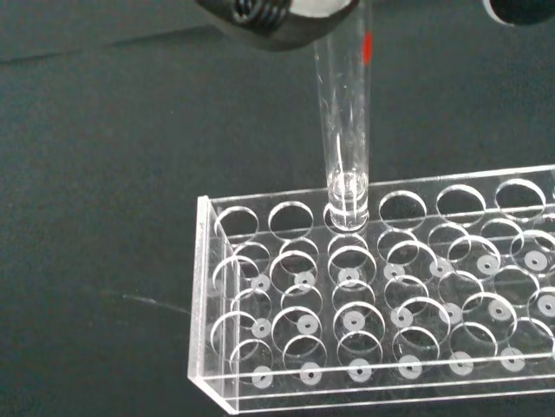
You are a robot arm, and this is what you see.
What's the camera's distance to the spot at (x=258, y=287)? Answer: Around 28.3 centimeters.
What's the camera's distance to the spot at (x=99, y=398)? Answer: Around 26.9 centimeters.
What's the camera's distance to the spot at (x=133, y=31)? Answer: Around 40.9 centimeters.
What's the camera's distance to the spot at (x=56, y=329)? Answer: Around 29.1 centimeters.
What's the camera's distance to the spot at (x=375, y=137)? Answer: Around 33.0 centimeters.
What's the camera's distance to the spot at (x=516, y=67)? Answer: Around 34.4 centimeters.
